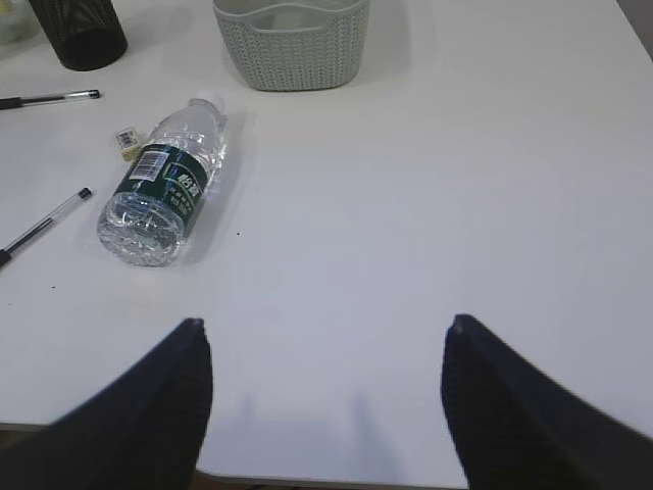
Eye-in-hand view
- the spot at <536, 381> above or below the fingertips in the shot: below
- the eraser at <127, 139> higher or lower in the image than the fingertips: higher
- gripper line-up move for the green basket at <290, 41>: left 24 millimetres and up 35 millimetres
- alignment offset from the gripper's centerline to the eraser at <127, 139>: left 182 millimetres and down 52 millimetres
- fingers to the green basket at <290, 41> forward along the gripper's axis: 403 millimetres
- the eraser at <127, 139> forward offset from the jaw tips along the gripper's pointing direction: 380 millimetres
